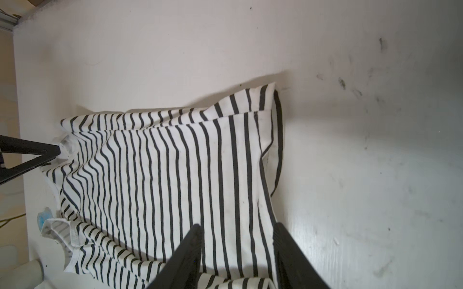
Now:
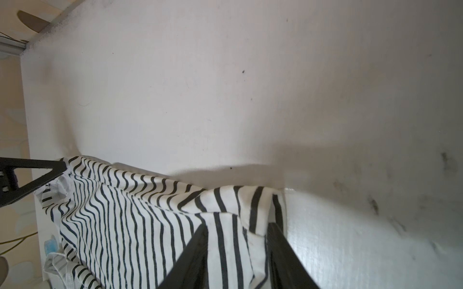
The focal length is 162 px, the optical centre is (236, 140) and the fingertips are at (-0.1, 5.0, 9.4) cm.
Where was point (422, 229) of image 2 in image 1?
[371, 91]
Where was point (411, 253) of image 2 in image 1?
[365, 108]
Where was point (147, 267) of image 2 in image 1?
[161, 196]
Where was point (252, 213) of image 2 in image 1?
[261, 98]
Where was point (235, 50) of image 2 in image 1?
out of view
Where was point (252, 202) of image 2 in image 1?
[261, 90]
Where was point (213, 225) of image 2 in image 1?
[227, 127]
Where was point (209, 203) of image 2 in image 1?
[225, 107]
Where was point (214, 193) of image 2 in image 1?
[230, 97]
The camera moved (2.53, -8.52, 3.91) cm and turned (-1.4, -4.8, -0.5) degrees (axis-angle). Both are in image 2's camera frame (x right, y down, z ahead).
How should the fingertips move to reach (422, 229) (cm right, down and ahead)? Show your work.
Same point in image 1: (371, 91)
Lens distortion: small
Without the rotation = (371, 91) rotated by (1.4, 4.8, 0.5) degrees = (398, 84)
Parallax in y = 84 - 229 = -145 px
Pixels from centre = 84 - 140 = -56 px
Depth = (focal length * move down - pixels from centre * move ahead) / parallax = (162 * (-8.52) - (-56) * 3.91) / (-145) = (-1380.24 - (-218.96)) / (-145) = -1161.28 / (-145) = 8.0 cm
Right of the camera ~ 9.2 cm
Down from the camera ~ 4.2 cm
Offset = (right, down, depth) - fingertips = (9.2, 4.2, 8.0) - (-0.1, 5.0, 9.4) = (9.3, -0.8, -1.4) cm
If I closed now, would that point be between the fingertips? no
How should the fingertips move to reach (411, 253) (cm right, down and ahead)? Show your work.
Same point in image 1: (365, 108)
Lens distortion: small
Without the rotation = (365, 108) rotated by (1.4, 4.8, 0.5) degrees = (390, 103)
Parallax in y = 103 - 253 = -150 px
Pixels from centre = 103 - 140 = -37 px
Depth = (focal length * move down - pixels from centre * move ahead) / parallax = (162 * (-8.52) - (-37) * 3.91) / (-150) = (-1380.24 - (-144.67)) / (-150) = -1235.57 / (-150) = 8.2 cm
Right of the camera ~ 8.8 cm
Down from the camera ~ 5.4 cm
Offset = (right, down, depth) - fingertips = (8.8, 5.4, 8.2) - (-0.1, 5.0, 9.4) = (8.9, 0.4, -1.2) cm
If I closed now, would that point be between the fingertips? no
